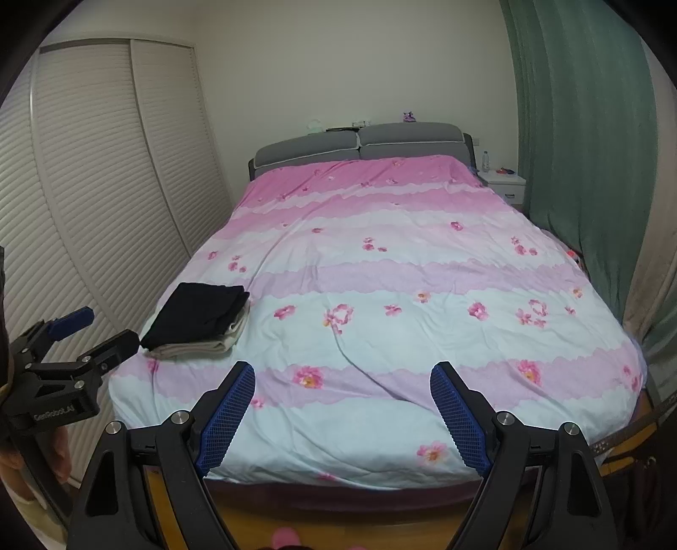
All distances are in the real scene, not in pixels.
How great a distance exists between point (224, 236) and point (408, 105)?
181.2 cm

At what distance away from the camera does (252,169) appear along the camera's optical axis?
1.991 meters

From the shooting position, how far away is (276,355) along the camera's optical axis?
2.140ft

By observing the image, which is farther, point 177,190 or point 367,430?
point 177,190

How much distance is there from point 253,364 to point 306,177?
132.9cm

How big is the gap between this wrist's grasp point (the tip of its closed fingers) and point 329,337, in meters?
0.547

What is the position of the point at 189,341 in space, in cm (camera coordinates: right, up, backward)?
(-41.9, -13.5, -62.4)

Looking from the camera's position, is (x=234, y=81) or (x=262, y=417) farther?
(x=234, y=81)

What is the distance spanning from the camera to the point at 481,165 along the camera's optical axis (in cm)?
198.5

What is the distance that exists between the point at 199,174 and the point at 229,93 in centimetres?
83.9

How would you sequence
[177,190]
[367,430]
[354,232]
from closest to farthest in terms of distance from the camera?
[367,430]
[354,232]
[177,190]

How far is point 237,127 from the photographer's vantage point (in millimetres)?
1931

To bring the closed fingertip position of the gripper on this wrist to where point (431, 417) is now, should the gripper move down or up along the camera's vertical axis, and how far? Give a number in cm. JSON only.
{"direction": "down", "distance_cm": 21.1}

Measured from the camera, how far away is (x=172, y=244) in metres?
1.561

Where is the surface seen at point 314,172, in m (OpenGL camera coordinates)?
(-0.183, 0.786, -1.597)

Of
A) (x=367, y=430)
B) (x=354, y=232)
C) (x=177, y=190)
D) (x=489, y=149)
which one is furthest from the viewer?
(x=489, y=149)

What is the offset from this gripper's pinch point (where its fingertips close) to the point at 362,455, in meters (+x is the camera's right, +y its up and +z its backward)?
(0.037, -0.270, -0.292)

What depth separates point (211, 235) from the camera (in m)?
2.076

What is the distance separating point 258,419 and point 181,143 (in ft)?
6.873

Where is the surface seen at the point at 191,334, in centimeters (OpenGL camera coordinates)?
(-41.1, -11.5, -62.3)

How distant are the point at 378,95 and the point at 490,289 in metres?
1.945

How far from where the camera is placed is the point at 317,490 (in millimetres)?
488

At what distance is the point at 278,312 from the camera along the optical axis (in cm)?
76.2

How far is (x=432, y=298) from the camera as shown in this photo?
0.711 meters

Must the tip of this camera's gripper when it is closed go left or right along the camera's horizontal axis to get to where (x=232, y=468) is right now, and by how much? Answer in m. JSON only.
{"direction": "left", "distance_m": 0.233}

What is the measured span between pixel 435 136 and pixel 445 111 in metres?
0.351
